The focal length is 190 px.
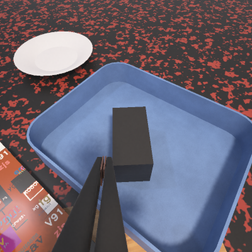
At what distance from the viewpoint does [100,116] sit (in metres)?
0.285

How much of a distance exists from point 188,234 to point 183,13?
496 millimetres

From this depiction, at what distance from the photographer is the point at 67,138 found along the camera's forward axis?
26.3 centimetres

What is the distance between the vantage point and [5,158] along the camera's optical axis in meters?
0.233

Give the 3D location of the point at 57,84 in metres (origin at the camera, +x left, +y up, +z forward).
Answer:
(0.119, 0.074, 0.333)

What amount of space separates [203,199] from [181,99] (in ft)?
0.436

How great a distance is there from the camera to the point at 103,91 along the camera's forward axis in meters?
0.315

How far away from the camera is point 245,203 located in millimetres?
216

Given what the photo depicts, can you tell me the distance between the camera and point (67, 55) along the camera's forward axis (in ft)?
1.231

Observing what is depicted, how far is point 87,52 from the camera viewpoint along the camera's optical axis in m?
0.360

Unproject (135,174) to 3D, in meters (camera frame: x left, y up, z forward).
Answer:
(-0.010, -0.052, 0.211)

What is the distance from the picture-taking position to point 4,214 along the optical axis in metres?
0.197

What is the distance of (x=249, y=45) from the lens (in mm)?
394

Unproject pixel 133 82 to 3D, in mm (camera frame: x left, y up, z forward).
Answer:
(-11, 73, 316)
